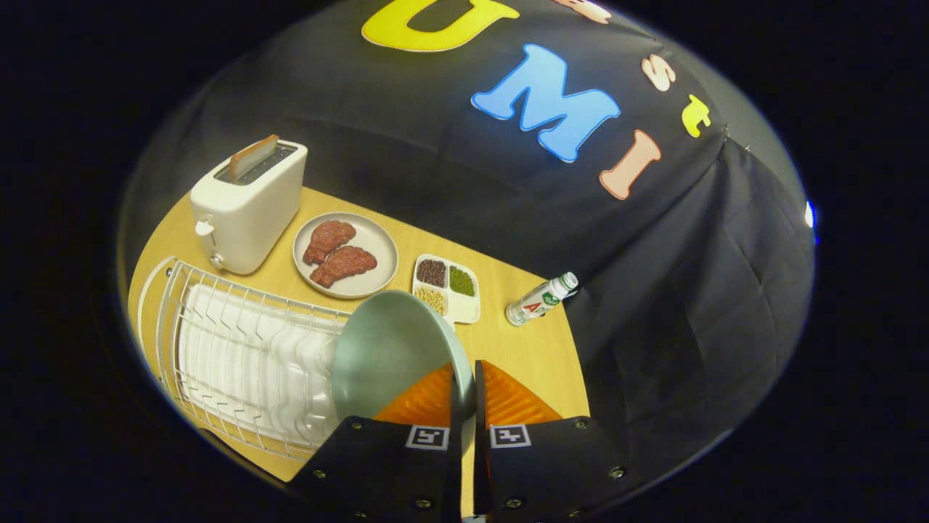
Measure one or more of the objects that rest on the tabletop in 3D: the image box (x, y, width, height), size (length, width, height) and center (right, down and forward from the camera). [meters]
- white divided tray: [412, 254, 68, 71]; [0.180, 0.105, 0.016]; [-0.037, 0.070, 0.499] m

